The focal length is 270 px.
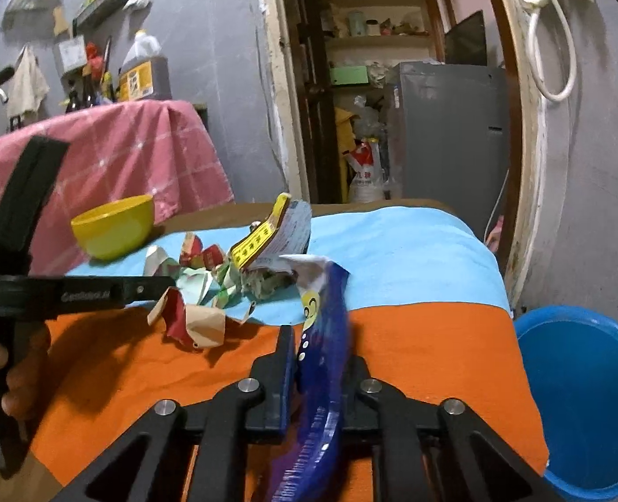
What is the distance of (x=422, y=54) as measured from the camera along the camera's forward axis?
1.449 metres

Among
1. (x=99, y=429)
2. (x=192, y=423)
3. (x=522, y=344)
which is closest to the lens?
(x=192, y=423)

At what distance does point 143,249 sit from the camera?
31.9 cm

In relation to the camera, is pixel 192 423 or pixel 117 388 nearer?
pixel 192 423

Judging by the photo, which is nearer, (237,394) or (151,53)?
(237,394)

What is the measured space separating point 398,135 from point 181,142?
35.24 inches

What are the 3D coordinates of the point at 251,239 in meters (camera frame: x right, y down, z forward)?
(-0.039, -0.008, 0.179)

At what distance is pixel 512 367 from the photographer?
91 mm

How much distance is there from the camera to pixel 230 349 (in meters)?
0.145

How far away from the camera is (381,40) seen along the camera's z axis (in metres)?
1.440

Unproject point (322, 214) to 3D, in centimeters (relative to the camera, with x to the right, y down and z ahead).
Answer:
(1.5, -4.0, 29.8)

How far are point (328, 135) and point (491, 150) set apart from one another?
0.882 metres

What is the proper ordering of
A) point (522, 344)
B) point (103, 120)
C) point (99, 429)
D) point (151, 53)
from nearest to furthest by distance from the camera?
1. point (99, 429)
2. point (522, 344)
3. point (103, 120)
4. point (151, 53)

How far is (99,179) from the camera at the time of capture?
361 millimetres

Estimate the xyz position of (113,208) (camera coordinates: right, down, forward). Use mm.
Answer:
(-330, -76, 369)

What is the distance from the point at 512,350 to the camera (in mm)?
99

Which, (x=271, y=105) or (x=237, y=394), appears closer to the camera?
(x=237, y=394)

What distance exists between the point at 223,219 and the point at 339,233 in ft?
0.564

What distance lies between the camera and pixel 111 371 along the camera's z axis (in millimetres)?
122

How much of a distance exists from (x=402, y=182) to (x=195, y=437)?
1189mm

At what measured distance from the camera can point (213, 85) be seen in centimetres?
64.6

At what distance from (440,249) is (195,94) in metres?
0.802

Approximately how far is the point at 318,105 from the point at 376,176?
545 millimetres
